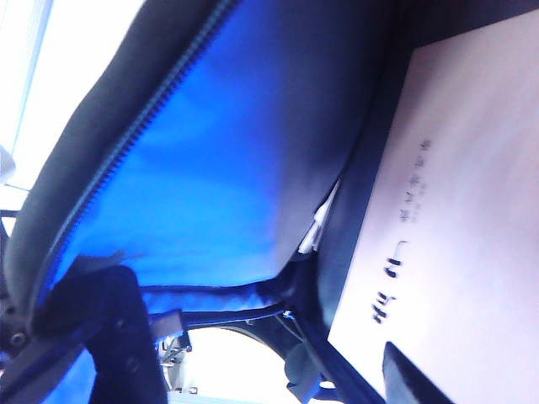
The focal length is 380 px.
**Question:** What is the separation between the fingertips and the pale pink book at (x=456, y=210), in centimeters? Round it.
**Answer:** 14

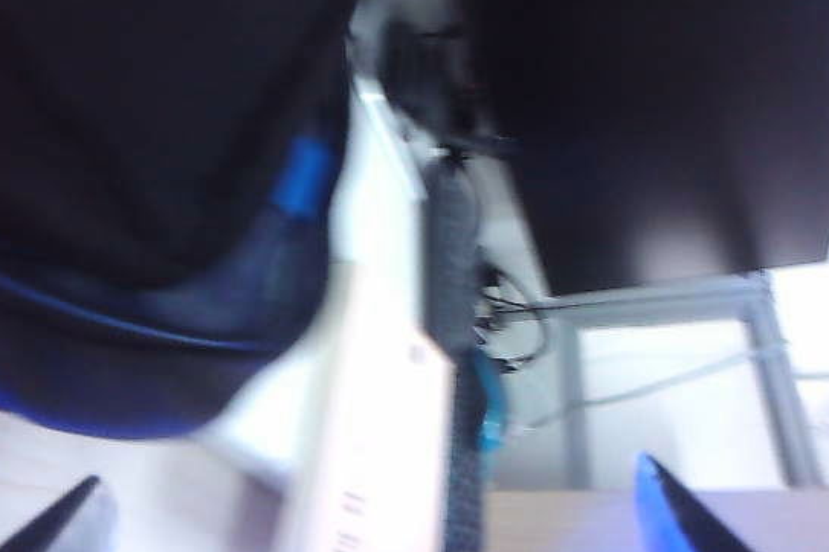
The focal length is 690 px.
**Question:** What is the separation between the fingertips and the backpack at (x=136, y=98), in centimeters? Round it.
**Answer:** 15

